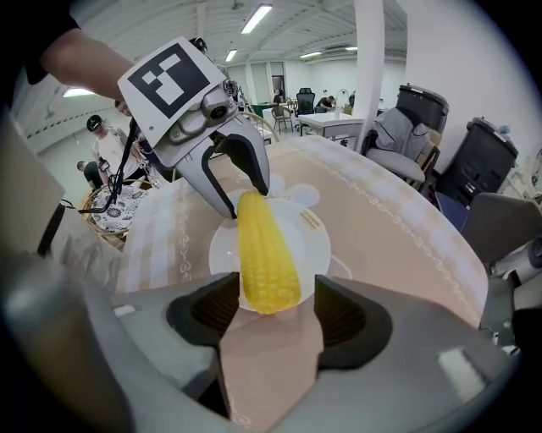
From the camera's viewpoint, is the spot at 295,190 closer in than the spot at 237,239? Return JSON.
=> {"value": false}
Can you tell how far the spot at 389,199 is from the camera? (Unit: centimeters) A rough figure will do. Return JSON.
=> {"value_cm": 19}
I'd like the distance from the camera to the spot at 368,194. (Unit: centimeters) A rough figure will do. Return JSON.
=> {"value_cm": 20}
